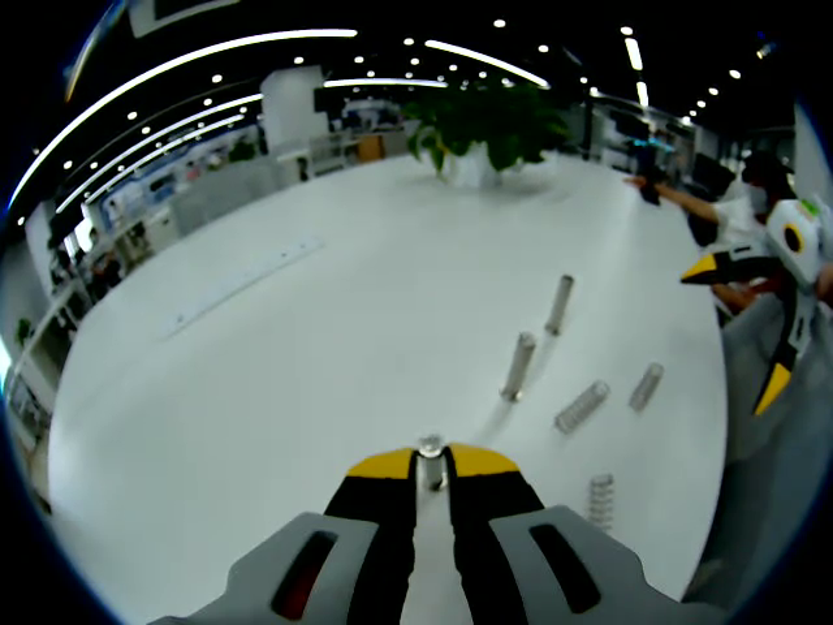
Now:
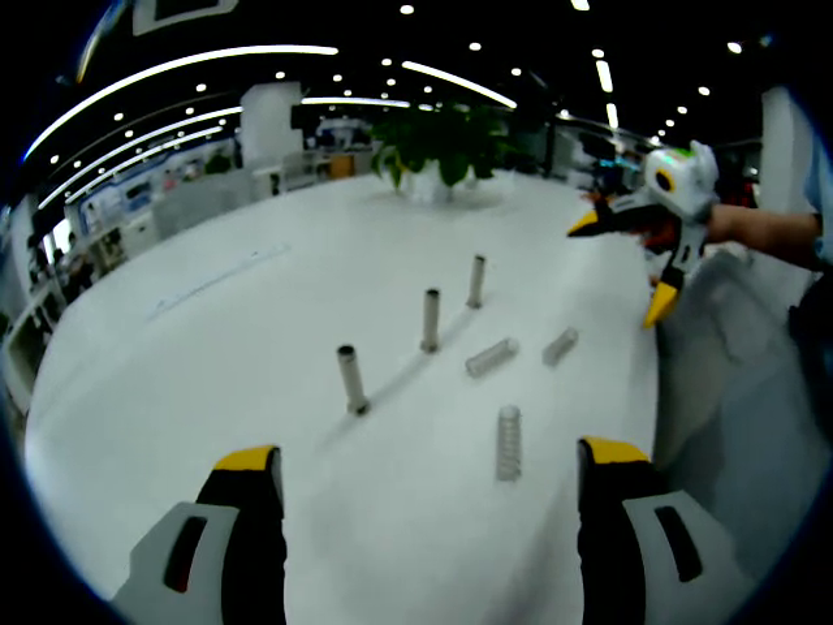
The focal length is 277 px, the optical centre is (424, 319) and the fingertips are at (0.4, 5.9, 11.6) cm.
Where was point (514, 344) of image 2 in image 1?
[603, 388]
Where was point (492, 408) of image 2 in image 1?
[585, 471]
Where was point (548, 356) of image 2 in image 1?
[635, 398]
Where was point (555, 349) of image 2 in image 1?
[642, 390]
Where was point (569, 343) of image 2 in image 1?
[654, 380]
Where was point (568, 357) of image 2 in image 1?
[654, 398]
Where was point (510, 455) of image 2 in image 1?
[600, 527]
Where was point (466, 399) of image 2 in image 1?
[557, 459]
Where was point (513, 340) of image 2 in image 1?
[602, 384]
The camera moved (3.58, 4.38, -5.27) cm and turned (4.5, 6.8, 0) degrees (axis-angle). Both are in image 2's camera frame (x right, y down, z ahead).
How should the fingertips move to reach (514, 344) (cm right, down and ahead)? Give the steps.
In image 1: (603, 388)
Lens distortion: too large to triangulate
Estimated depth ~ 23.5 cm
Right of the camera ~ 7.9 cm
Down from the camera ~ 2.2 cm
From the fingertips = (right, down, depth) - fingertips = (7.9, 2.2, 23.5) - (0.4, 5.9, 11.6) = (7.5, -3.7, 11.9) cm
Is that point where the fingertips would close? no
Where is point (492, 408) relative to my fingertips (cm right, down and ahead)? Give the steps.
In image 1: (585, 471)
Lens distortion: too large to triangulate
Estimated depth ~ 19.3 cm
Right of the camera ~ 5.0 cm
Down from the camera ~ 6.6 cm
From the fingertips = (right, down, depth) - fingertips = (5.0, 6.6, 19.3) - (0.4, 5.9, 11.6) = (4.6, 0.7, 7.7) cm
Is that point where the fingertips would close? no
